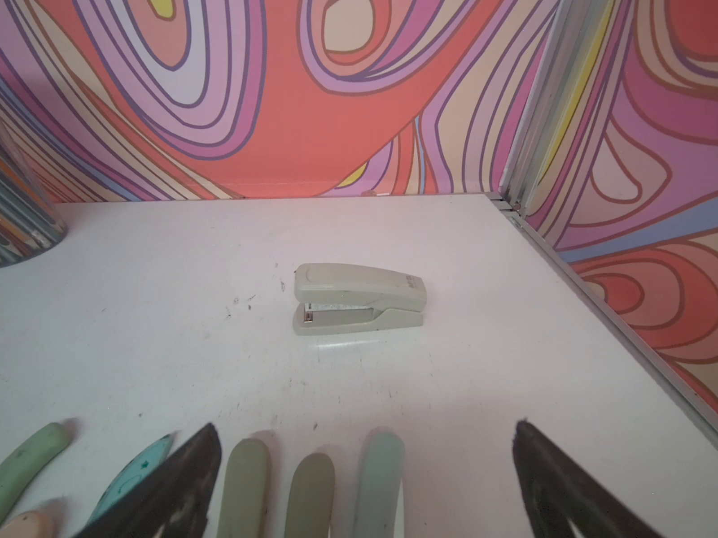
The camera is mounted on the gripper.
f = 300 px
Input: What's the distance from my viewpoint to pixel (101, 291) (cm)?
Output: 27.5 cm
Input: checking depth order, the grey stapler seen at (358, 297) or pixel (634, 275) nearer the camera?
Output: the grey stapler seen at (358, 297)
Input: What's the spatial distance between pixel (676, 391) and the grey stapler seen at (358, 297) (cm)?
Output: 26.6 cm
